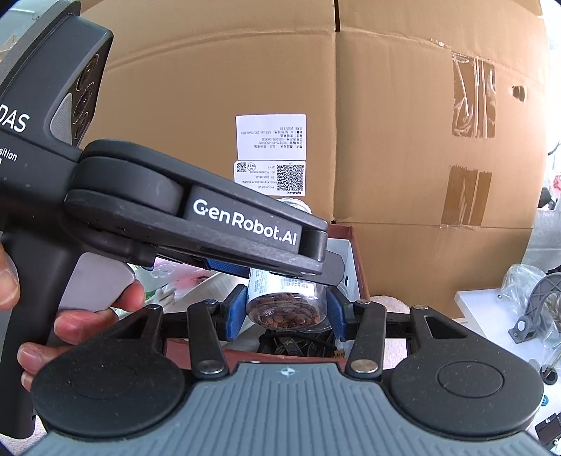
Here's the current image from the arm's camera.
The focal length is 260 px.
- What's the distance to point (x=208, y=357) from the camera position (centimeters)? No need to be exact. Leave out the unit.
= 6
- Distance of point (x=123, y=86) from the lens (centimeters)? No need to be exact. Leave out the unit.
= 27
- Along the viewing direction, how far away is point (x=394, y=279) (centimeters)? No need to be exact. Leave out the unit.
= 28
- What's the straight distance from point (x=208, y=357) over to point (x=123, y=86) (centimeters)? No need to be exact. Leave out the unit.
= 37
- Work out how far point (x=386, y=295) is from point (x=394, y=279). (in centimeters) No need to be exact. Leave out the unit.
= 3
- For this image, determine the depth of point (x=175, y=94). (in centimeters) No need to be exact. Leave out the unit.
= 26
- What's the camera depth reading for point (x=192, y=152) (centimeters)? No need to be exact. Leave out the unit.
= 28
